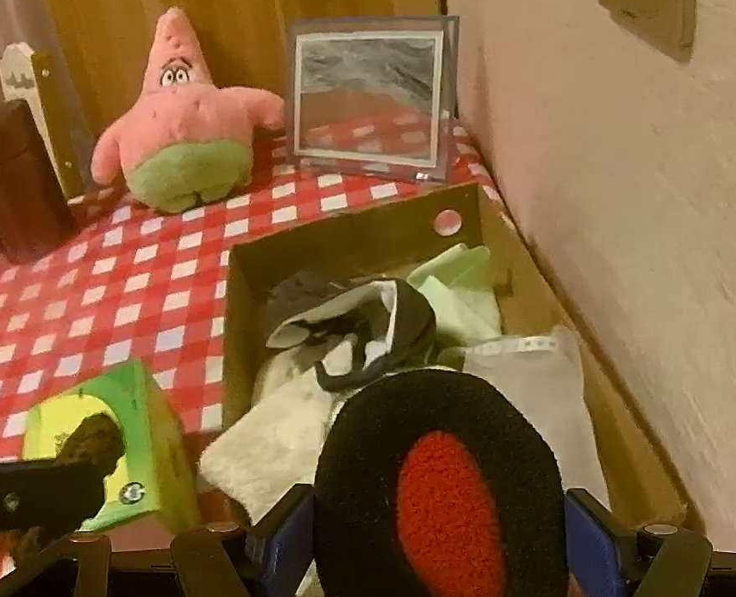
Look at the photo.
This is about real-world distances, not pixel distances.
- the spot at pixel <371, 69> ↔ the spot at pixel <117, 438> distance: 530 millimetres
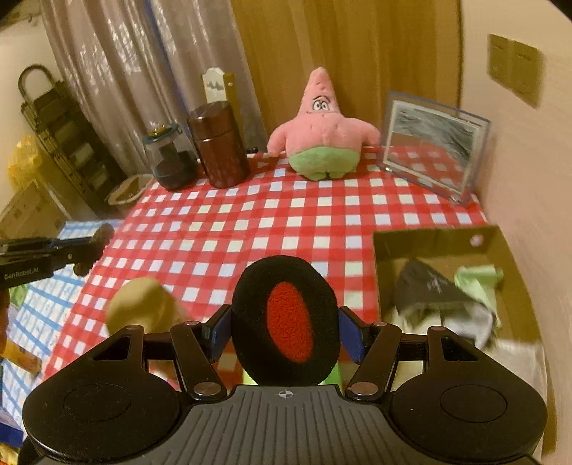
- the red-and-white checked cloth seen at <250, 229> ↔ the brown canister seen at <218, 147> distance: 213 millimetres
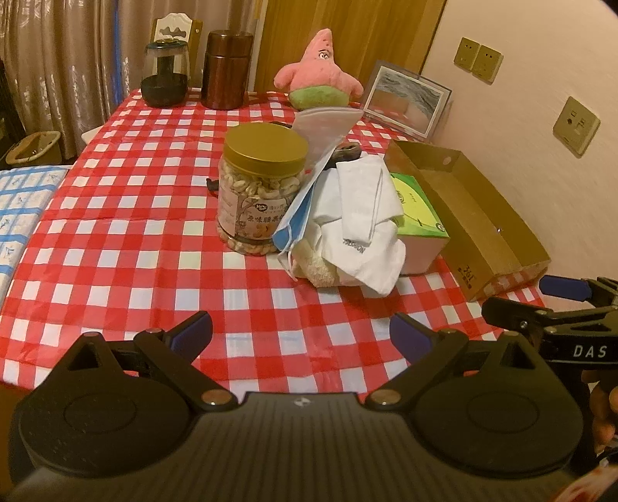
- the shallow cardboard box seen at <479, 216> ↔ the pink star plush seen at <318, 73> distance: 493 millimetres
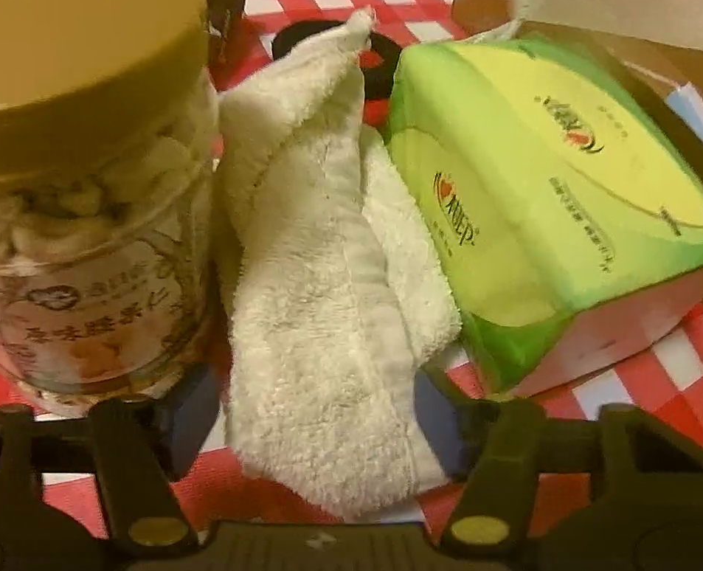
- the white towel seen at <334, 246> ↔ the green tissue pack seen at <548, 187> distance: 72 millimetres
